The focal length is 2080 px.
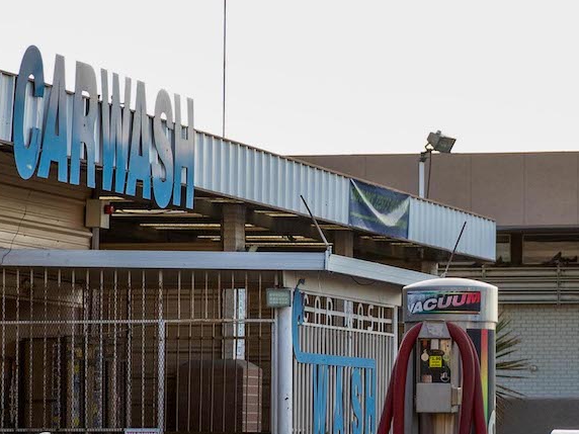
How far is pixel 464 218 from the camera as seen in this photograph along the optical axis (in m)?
31.6

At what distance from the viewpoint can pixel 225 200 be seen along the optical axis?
24604 mm

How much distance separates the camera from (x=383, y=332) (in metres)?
21.3

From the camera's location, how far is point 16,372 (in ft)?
67.4

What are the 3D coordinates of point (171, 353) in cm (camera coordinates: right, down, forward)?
(-130, 152, 2328)

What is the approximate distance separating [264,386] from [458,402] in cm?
1245

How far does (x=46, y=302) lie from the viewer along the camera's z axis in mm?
21343

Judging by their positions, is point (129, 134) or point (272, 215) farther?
point (272, 215)

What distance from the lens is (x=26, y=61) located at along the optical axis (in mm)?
19593

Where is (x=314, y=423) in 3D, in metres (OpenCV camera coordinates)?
(0.23, 1.92, 19.37)

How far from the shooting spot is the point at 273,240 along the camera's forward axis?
1166 inches

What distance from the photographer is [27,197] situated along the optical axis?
2186 centimetres

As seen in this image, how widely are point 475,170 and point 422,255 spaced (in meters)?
4.85

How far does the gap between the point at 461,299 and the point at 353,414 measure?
889cm

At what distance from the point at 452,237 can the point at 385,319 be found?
935 centimetres

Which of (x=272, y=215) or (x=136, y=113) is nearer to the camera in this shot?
(x=136, y=113)

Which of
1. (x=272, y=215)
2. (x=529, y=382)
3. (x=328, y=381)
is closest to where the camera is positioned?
(x=328, y=381)

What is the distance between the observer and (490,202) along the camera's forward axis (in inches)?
1463

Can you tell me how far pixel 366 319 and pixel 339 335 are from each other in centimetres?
102

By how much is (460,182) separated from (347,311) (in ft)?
56.3

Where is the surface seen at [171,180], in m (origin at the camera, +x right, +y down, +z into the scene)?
(-1.22, -0.38, 21.91)

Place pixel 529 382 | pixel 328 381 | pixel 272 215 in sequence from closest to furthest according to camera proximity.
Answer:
pixel 328 381 → pixel 272 215 → pixel 529 382
